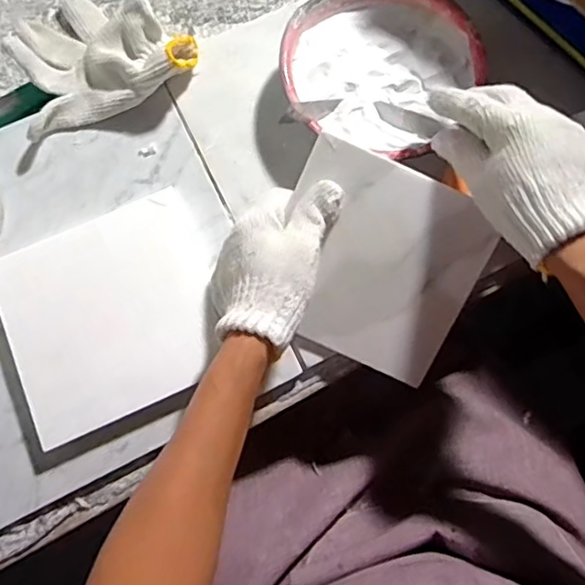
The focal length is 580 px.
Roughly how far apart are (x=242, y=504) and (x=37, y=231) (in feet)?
0.964

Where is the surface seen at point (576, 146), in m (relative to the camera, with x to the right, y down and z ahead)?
(0.182, -0.094, 0.358)

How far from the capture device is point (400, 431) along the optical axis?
546mm

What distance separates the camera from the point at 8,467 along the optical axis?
1.495 ft

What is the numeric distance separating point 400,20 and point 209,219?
242mm

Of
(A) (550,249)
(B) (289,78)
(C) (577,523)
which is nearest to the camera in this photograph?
(A) (550,249)

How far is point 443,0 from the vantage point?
1.527 feet

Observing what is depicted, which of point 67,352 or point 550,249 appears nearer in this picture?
point 550,249

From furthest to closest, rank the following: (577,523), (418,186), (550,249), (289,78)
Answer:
(577,523) → (289,78) → (418,186) → (550,249)

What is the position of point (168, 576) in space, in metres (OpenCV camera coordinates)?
(-0.068, 0.154, 0.338)

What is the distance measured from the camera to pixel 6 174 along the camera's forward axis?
1.609 feet

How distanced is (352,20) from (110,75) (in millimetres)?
218

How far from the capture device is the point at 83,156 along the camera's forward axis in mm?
496

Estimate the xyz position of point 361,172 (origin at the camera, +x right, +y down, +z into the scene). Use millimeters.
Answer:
(52, -90, 421)

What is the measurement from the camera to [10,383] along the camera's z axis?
46.5 centimetres

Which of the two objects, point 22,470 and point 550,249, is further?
point 22,470

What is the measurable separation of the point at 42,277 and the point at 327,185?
0.236 metres

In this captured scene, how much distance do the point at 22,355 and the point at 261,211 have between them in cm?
21.3

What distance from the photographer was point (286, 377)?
47.2 centimetres

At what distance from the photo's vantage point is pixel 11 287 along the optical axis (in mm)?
456

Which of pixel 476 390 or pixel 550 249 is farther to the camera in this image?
pixel 476 390

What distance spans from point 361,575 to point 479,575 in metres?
0.084

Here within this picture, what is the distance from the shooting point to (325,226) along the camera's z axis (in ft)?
1.380
